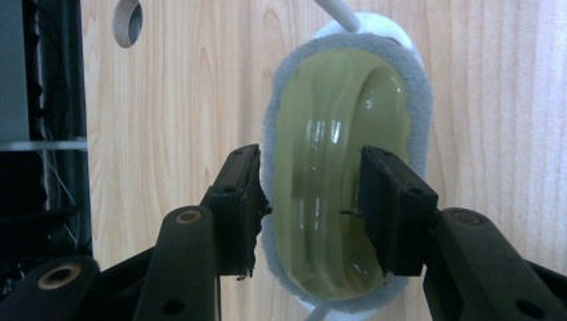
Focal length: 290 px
Where along the depth axis is the point at 445,115, counting from the camera?
a: 0.090 meters b: 0.030 meters c: 0.154 meters d: 0.052 meters
-> c: 0.154 meters
Does the camera see the point at 377,83 at a greater distance than the yellow-green sponge at 338,174?
a: Yes b: No
-> a: Yes
Quick one: the point at 510,38 or the point at 104,161, which is farther out from the camera?
a: the point at 510,38 b: the point at 104,161
-> b: the point at 104,161
distance from camera to the point at 177,66?
a: 0.062 meters b: 0.256 meters c: 0.160 meters d: 0.100 meters
-> b: 0.256 meters
0.07 meters: is the point at 435,40 farther than that from the camera?
a: No b: Yes
-> b: Yes
depth from camera for the point at 502,56
a: 0.140 meters b: 0.096 meters
-> a: 0.140 meters
